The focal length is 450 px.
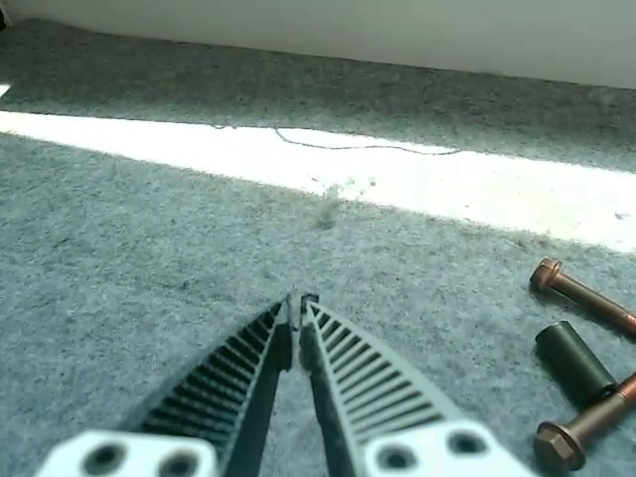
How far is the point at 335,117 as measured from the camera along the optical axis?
1.225 feet

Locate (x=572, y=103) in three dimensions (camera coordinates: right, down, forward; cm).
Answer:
(21.9, -11.4, 38.5)

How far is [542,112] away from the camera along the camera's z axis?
376 mm

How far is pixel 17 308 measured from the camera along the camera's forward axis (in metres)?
0.246

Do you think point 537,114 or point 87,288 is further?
point 537,114

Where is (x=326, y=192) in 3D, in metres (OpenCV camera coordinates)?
(0.006, -0.031, 0.310)

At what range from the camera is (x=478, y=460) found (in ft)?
0.226

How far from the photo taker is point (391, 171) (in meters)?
0.325

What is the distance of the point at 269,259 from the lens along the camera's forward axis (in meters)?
0.268

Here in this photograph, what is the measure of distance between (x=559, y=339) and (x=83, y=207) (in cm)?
29.4

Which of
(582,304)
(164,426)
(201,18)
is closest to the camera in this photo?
(164,426)

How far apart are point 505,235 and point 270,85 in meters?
0.247

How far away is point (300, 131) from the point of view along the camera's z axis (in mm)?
360

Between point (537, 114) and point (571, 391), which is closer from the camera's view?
point (571, 391)

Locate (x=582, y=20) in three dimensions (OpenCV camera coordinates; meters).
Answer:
(0.222, -0.182, 0.375)

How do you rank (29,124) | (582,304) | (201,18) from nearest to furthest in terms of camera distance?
(582,304) → (29,124) → (201,18)

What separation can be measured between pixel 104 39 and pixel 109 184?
250 millimetres

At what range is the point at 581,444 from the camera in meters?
0.188

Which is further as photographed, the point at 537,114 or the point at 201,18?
the point at 201,18

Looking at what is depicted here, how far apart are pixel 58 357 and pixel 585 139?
38.6 centimetres

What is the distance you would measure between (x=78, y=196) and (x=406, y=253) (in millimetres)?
225

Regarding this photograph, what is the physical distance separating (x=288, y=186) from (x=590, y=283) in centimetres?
19.5

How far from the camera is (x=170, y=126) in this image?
1.201 feet
